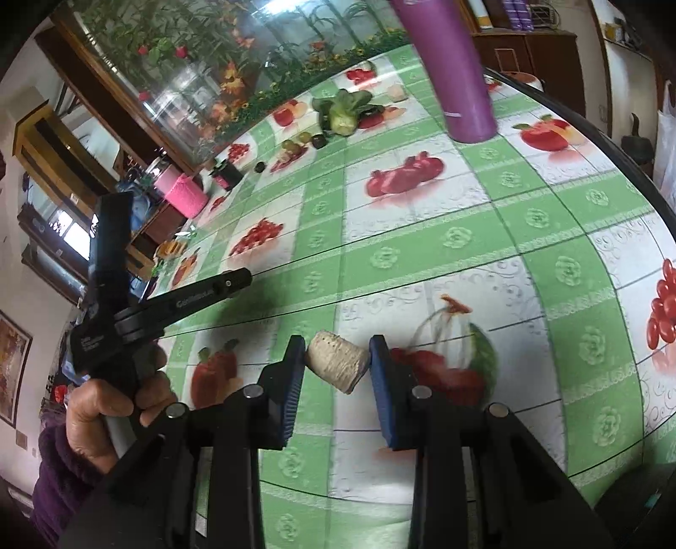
For the log: distance between the surface at (275,76) and the surface at (250,315)?
Answer: In the real scene, the surface at (275,76) and the surface at (250,315) are separated by 134.1 centimeters, point to point.
Given the surface at (173,227) and the surface at (325,116), return the one farther from the camera.
Answer: Seen from the camera, of the surface at (173,227) and the surface at (325,116) the further one is the surface at (173,227).
For this image, is the camera closer to the surface at (477,317) or not, when compared with the surface at (250,315)? Reply YES or NO.
Answer: YES
